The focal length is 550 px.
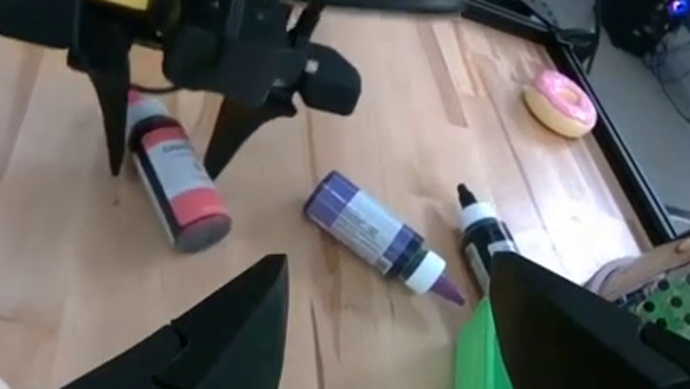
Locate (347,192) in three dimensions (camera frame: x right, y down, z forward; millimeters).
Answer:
(2, -1, 352)

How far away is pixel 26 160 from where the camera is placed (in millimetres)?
311

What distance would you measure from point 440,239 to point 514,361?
319 mm

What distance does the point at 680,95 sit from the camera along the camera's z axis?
316.2cm

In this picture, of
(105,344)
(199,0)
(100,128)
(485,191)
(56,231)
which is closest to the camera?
(199,0)

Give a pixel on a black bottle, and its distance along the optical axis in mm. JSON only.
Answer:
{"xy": [490, 234], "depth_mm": 389}

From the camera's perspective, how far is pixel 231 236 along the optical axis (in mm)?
338

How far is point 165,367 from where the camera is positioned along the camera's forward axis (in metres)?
0.064

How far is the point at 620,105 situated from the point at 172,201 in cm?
296.2

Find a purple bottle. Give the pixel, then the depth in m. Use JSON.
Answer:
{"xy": [379, 234], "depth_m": 0.346}

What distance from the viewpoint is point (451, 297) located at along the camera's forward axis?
35.7 cm

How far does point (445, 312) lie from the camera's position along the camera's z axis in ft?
1.211

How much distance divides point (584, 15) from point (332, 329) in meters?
3.623

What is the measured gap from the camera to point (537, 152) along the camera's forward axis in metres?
0.543

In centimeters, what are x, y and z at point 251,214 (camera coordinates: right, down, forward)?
(-6.0, 1.3, 35.4)

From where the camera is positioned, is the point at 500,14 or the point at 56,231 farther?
the point at 500,14

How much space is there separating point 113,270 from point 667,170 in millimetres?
2809

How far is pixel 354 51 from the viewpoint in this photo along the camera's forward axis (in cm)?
51.8

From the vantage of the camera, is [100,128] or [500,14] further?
[500,14]
